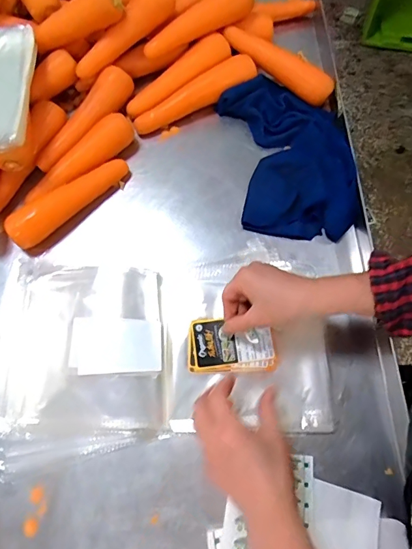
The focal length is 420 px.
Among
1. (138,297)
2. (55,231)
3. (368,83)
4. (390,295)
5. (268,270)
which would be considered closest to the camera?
(390,295)

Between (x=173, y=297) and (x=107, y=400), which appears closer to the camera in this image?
(x=107, y=400)

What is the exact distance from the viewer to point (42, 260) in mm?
577

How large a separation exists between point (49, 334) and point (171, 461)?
214mm

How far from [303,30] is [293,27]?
0.028 m

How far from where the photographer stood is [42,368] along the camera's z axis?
0.505 m

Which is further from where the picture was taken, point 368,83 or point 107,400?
point 368,83

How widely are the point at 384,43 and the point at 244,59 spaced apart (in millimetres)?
2089

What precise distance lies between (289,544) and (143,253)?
364 millimetres

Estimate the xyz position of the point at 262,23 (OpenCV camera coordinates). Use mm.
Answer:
(92, -407, 678)

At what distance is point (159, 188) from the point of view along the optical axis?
62.0 centimetres

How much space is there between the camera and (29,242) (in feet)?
1.887

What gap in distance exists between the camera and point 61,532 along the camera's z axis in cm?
47.9

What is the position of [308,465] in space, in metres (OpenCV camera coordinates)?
(0.120, 0.223, 0.489)

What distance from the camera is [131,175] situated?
0.633m

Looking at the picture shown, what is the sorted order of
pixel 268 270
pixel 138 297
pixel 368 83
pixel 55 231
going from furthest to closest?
pixel 368 83, pixel 55 231, pixel 138 297, pixel 268 270

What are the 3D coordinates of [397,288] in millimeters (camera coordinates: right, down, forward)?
(177, 13, 385)

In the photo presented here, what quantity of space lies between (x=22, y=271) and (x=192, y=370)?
0.886 ft

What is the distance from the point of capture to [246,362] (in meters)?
0.515

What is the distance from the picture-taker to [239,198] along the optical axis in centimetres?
60.5

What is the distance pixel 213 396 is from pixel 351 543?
0.738 ft

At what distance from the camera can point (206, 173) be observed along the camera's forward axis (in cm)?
62.1

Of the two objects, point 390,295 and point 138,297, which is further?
point 138,297
